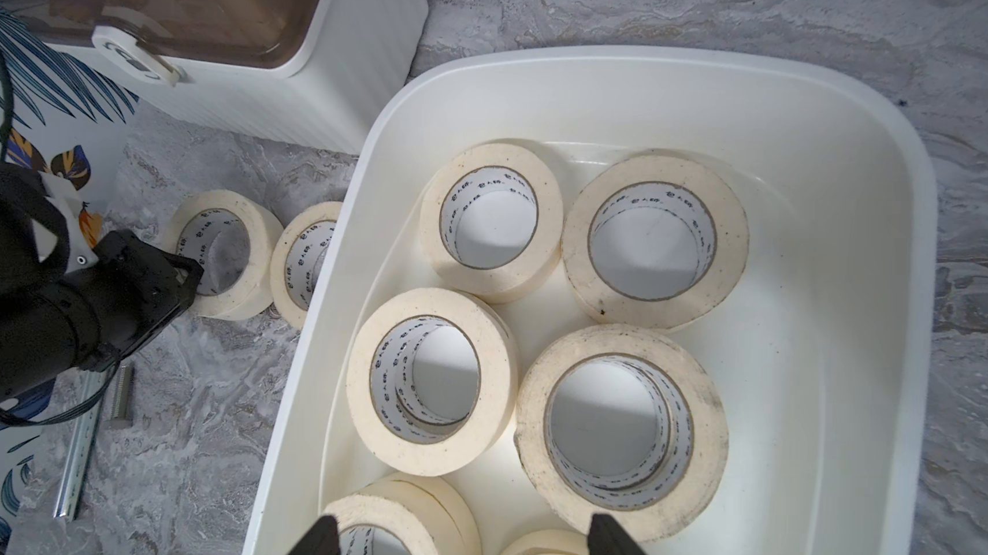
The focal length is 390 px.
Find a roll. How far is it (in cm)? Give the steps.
Pixel: (498, 274)
Opposite edges: (491, 144), (491, 302)
Apparent size = 302 - 144 = 158 px
Actual size ~ 12.5 cm
Depth = focal length * actual size / apparent size = 390 * 12.5 / 158 = 30.9 cm
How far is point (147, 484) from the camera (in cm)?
41.6
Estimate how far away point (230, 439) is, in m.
0.38
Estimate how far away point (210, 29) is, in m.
0.27
